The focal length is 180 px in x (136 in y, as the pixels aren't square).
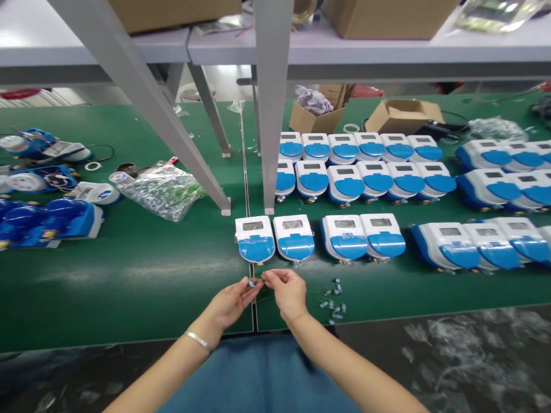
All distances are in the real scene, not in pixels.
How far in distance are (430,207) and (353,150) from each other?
36.7cm

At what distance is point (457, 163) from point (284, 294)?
3.023 feet

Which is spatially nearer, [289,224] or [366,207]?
[289,224]

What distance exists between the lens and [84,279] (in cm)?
47.9

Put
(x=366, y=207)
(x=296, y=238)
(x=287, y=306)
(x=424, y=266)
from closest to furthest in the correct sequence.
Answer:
(x=287, y=306) → (x=296, y=238) → (x=424, y=266) → (x=366, y=207)

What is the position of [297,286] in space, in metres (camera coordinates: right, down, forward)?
(0.044, 0.211, 0.364)

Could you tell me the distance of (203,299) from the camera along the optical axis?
18.56 inches

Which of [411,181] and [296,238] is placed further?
[411,181]

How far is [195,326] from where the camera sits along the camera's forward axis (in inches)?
12.32

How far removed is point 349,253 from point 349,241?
0.038 m

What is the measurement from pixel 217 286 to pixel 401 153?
0.779 m

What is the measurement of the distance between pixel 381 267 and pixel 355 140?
21.36 inches

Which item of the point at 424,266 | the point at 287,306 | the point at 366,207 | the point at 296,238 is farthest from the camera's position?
the point at 366,207

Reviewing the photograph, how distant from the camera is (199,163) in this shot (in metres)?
0.334

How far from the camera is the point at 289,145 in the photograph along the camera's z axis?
0.615 m

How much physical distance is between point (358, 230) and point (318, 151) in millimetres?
363

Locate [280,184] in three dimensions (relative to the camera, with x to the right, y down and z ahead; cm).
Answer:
(1.4, -8.8, 54.5)

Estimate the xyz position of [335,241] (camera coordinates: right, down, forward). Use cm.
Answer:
(14.4, 11.2, 45.3)

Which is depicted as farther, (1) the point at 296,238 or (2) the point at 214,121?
(2) the point at 214,121

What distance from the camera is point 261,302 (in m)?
0.510

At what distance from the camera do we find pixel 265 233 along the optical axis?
0.454 metres

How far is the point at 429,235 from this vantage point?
48.4 centimetres

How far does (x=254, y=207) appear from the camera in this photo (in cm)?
61.5
